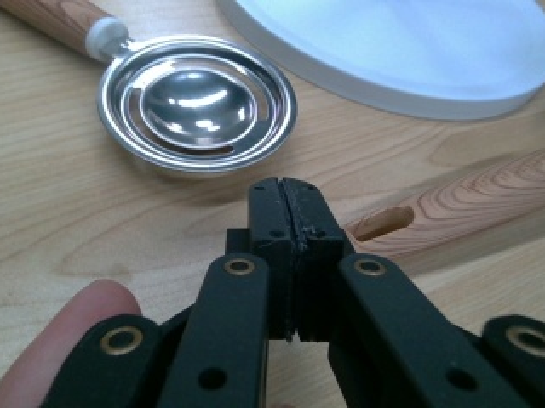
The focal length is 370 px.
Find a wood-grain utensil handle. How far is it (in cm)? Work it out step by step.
Location: (523, 184)
Edges: (471, 176), (490, 227)
Span in pixels = √((490 - 471)² + (227 - 176)²) = 54 px
True span ≈ 1.9 cm
Distance = focal length · true span / span in pixels = 370 · 1.9 / 54 = 13.0 cm
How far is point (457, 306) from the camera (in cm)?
12.1
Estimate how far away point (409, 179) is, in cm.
14.9
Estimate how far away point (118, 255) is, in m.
0.113
